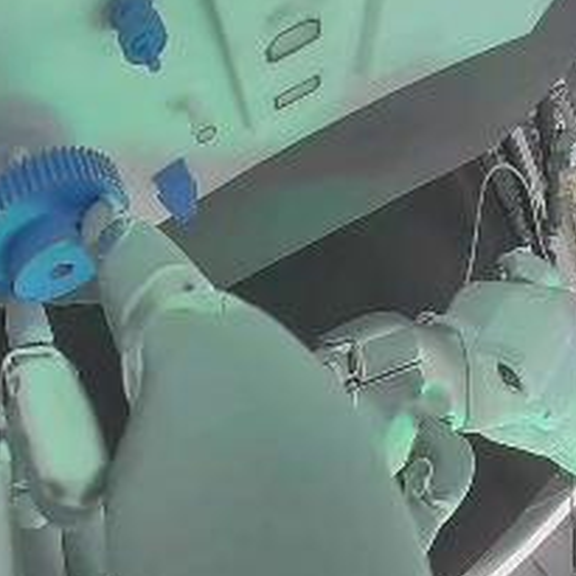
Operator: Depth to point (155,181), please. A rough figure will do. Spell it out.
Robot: twenty centimetres
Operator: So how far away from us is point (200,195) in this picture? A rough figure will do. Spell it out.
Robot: twenty-six centimetres
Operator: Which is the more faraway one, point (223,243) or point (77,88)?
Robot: point (223,243)
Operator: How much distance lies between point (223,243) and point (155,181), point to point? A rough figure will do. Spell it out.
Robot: twenty-one centimetres
